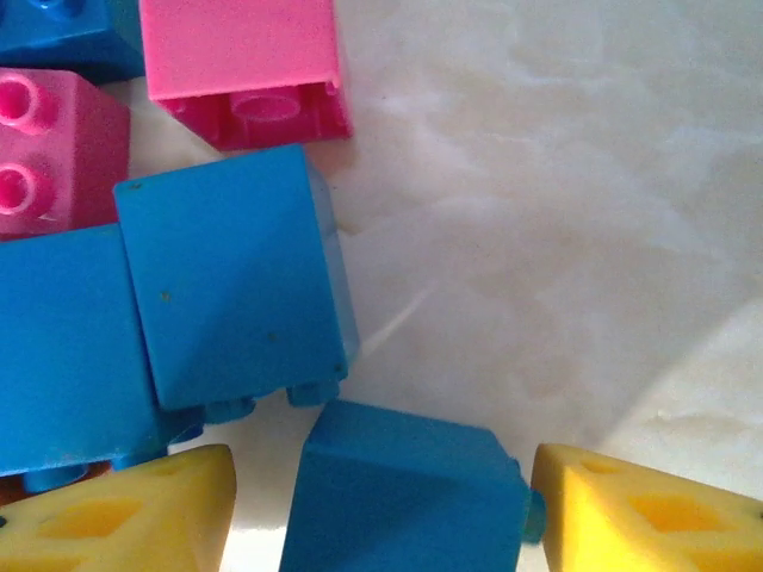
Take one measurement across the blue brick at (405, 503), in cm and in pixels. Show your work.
True span: about 3.8 cm
Endpoints: (295, 482), (524, 526)
Span in pixels = sqrt((524 - 295)^2 + (526 - 482)^2) = 233 px
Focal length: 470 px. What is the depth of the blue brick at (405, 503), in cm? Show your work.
Distance = focal length * true span / span in pixels = 470 * 3.8 / 233 = 7.7 cm
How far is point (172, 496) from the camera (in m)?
0.069
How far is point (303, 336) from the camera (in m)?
0.076
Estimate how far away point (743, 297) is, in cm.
10.5
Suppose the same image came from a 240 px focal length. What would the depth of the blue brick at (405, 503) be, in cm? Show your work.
Distance = focal length * true span / span in pixels = 240 * 3.8 / 233 = 3.9 cm
